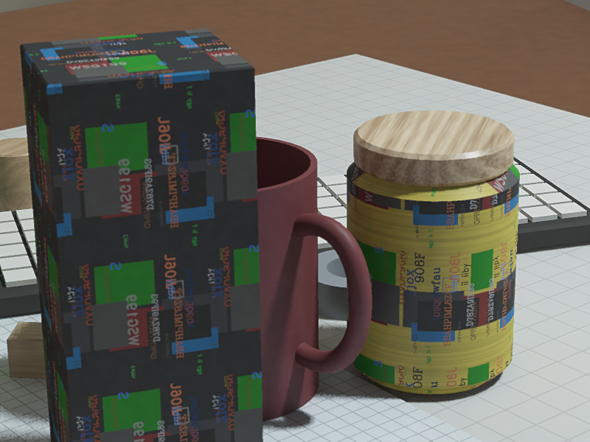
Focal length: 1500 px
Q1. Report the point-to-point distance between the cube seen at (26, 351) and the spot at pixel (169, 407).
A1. 0.159 m.

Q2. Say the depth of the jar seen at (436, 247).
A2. 0.667 m.

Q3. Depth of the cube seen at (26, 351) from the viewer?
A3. 0.714 m.

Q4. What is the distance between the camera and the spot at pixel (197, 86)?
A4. 0.537 m.

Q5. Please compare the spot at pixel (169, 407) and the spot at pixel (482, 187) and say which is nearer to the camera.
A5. The spot at pixel (169, 407).

